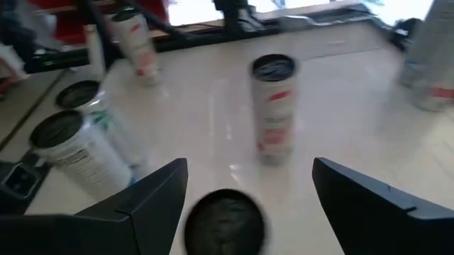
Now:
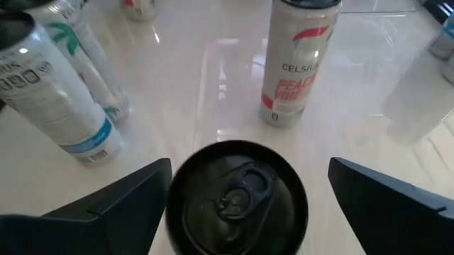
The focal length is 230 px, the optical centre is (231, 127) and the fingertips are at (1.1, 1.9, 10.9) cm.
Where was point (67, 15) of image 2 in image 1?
[102, 104]
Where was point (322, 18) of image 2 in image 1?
[285, 85]
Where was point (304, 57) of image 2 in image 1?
[279, 112]
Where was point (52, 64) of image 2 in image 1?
[95, 142]
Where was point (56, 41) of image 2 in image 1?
[96, 123]
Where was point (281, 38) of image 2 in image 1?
[260, 101]
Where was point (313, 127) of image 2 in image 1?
[303, 162]
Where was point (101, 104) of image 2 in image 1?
[127, 164]
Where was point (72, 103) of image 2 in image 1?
[108, 168]
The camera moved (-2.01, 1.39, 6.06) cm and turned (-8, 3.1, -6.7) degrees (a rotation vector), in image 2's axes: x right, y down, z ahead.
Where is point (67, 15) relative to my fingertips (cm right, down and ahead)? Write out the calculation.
Same point in image 1: (102, 104)
Lens distortion: small
Without the rotation = (102, 104) rotated by (8, -3.1, 6.7) degrees = (87, 53)
Parallax in y = 53 - 15 = 38 px
Pixels from centre = 53 - 127 = -74 px
Depth = (focal length × move down - pixels from centre × move ahead) / parallax = (230 × 1.39 - (-74) × 6.06) / 38 = (319.7 - (-448.44)) / 38 = 768.14 / 38 = 20.2 cm
Right of the camera ≈ -14.6 cm
Down from the camera ≈ -10.0 cm
From the fingertips = (right, down, depth) - fingertips = (-14.6, -10.0, 20.2) - (1.1, 1.9, 10.9) = (-15.7, -11.9, 9.3) cm
Between the fingers? no
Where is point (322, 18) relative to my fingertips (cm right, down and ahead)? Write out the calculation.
Same point in image 1: (285, 85)
Lens distortion: small
Without the rotation = (285, 85) rotated by (8, -3.1, 6.7) degrees = (280, 58)
Parallax in x = 280 - 322 = -42 px
Pixels from centre = 280 - 231 = 49 px
Depth = (focal length × move right - pixels from centre × move ahead) / parallax = (230 × (-2.01) - 49 × 6.06) / (-42) = (-462.3 - 296.94) / (-42) = -759.24 / (-42) = 18.1 cm
Right of the camera = (x - centre x) × depth / focal length = (322 - 231) × 18.1 / 230 = 7.2 cm
Down from the camera = (y - centre y) × depth / focal length = (18 - 127) × 18.1 / 230 = -8.6 cm
From the fingertips = (right, down, depth) - fingertips = (7.2, -8.6, 18.1) - (1.1, 1.9, 10.9) = (6.1, -10.5, 7.2) cm
Between the fingers? no
